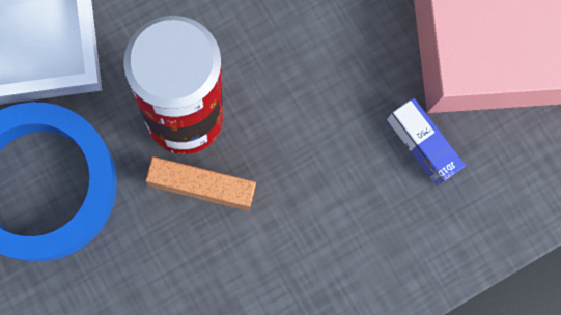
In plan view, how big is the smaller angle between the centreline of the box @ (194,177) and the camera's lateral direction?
13 deg
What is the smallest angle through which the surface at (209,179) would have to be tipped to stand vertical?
90 deg
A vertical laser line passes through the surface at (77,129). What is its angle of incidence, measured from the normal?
0 deg
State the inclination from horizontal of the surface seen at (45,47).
0 deg
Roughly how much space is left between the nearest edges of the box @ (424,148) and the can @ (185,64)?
11.5 cm
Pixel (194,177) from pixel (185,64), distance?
11.9 cm
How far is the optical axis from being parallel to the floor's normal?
12 deg
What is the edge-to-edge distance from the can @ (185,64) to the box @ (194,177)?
0.9 cm
